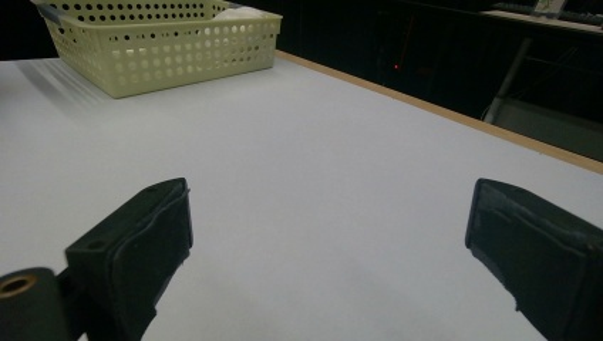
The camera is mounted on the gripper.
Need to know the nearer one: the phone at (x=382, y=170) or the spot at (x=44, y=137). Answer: Not in frame
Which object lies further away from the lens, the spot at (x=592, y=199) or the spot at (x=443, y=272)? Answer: spot at (x=592, y=199)
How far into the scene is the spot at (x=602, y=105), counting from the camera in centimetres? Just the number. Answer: 134.9
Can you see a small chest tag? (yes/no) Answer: No
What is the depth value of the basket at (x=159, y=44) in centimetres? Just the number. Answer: 37.6
